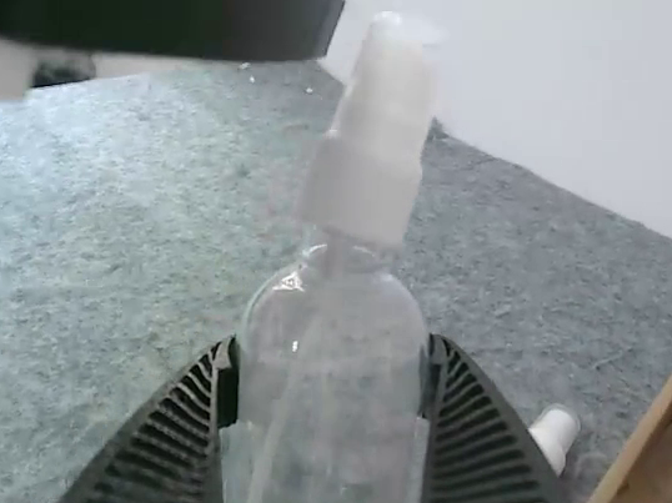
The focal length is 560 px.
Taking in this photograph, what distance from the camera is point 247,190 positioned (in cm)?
38.4

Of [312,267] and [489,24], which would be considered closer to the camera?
[312,267]

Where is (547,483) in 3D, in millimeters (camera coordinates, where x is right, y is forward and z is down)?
(31, 83, 34)

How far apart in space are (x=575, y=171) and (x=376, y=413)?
14.63 inches

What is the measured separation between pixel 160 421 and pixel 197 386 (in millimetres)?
12

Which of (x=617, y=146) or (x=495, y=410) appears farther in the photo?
(x=617, y=146)

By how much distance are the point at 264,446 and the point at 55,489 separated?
14.6 cm

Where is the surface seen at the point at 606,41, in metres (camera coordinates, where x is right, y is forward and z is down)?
(0.187, 0.383, -0.145)

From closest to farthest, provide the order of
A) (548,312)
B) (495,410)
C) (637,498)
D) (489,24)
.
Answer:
(495,410) < (637,498) < (548,312) < (489,24)

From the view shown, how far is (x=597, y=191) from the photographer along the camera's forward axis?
0.420 m

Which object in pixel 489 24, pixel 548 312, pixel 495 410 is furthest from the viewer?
pixel 489 24

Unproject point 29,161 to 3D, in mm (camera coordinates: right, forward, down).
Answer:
(-210, 393, -62)

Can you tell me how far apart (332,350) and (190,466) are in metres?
0.034

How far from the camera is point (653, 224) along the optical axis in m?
0.400

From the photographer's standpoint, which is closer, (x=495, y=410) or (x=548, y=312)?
(x=495, y=410)

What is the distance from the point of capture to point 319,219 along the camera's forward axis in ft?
0.349

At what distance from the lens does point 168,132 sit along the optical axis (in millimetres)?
439

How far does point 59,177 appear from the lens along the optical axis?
1.245ft

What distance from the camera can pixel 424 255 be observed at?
1.126 feet

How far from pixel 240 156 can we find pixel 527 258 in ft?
0.713

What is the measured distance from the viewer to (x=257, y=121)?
18.45 inches

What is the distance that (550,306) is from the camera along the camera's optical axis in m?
0.318

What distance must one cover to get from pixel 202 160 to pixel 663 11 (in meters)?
0.324
